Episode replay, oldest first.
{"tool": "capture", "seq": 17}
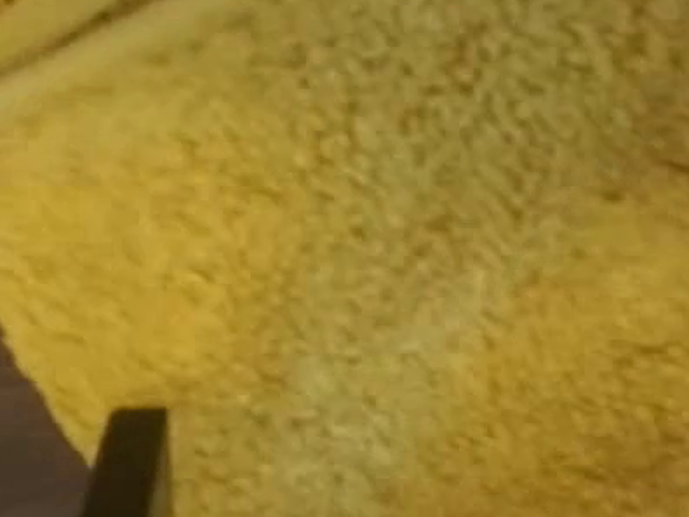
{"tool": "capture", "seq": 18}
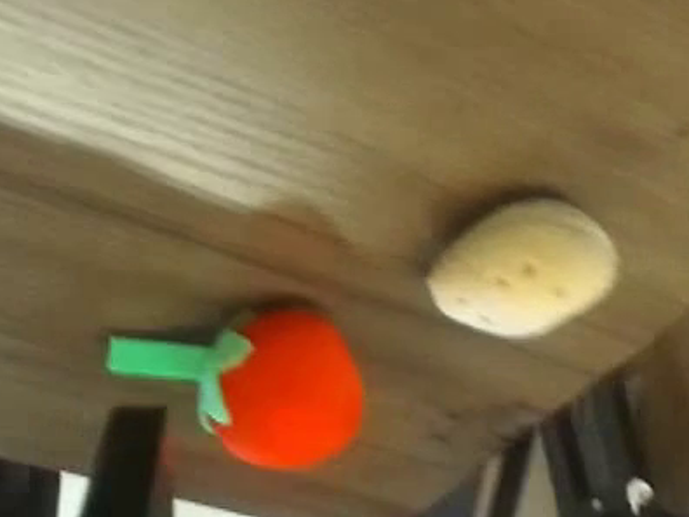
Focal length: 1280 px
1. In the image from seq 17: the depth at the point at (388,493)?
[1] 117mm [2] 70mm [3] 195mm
[3] 195mm
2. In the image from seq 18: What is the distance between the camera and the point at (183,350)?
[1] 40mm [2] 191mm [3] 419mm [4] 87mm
[3] 419mm
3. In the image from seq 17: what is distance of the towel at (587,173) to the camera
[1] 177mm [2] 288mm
[1] 177mm
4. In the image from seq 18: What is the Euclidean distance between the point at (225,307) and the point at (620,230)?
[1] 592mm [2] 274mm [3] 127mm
[3] 127mm
